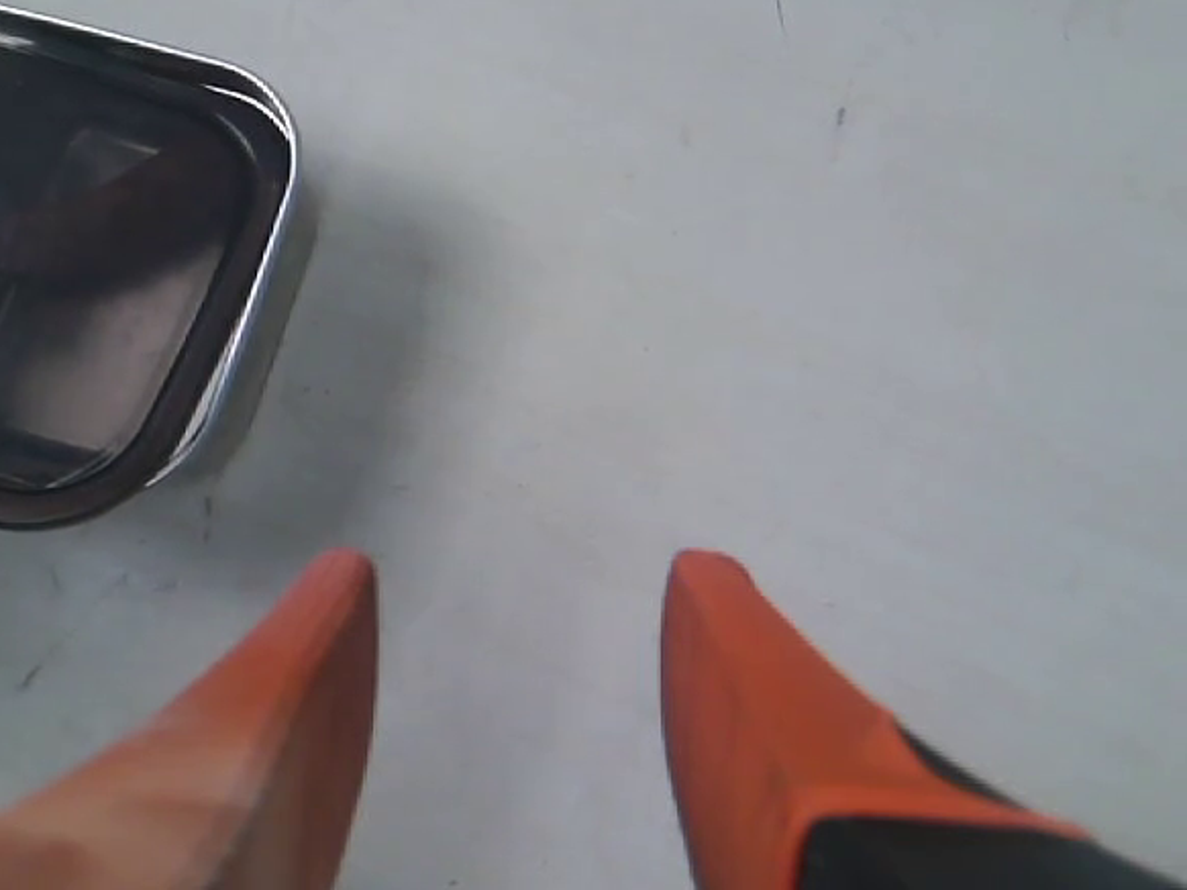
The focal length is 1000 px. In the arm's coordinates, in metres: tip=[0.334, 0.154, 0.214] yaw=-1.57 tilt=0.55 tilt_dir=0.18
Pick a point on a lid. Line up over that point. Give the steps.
Lid: at (5, 482)
Spot straight below the gripper: (586, 572)
Offset right in the picture ≈ -0.179 m
Offset up in the picture ≈ 0.026 m
Picture right, in the arm's axes = (cos(yaw), sin(yaw)) = (cos(-1.57), sin(-1.57)) = (0.001, -1.000)
Picture up, in the arm's axes = (-sin(yaw), cos(yaw)) = (1.000, 0.001)
Move = offset right * picture right + offset up * picture up = -0.179 * (0.001, -1.000) + 0.026 * (1.000, 0.001) = (0.026, 0.179) m
Goal = tip + move = (0.334, 0.154) + (0.026, 0.179) = (0.360, 0.333) m
Distance to move = sqrt(0.026^2 + 0.179^2) = 0.181 m
Lined up before the move (within 0.02 m)? 0.181 >= 0.02, so no
